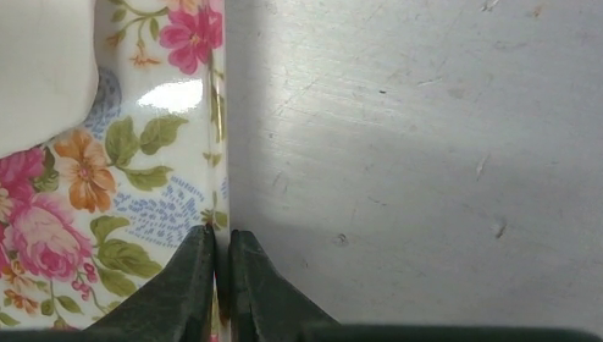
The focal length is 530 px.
What's the camera's distance to pixel (232, 20)? Roughly is fine.

Maybe 13 centimetres.

What's the camera's distance to pixel (396, 110)? Roughly is fine.

Maybe 13 centimetres.

What's the camera's distance to pixel (392, 4)? Roughly is fine.

Maybe 12 centimetres.

